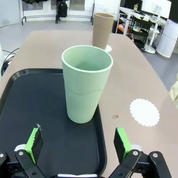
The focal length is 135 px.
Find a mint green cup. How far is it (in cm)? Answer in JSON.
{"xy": [86, 84], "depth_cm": 20.8}
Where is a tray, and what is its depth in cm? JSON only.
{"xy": [11, 111], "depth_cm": 32.1}
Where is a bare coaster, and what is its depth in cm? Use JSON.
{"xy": [145, 112], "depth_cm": 34.6}
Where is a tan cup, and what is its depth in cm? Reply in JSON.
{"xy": [102, 30], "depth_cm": 49.8}
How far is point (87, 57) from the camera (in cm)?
25.6
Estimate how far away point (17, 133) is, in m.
0.28
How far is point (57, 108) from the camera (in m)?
0.34
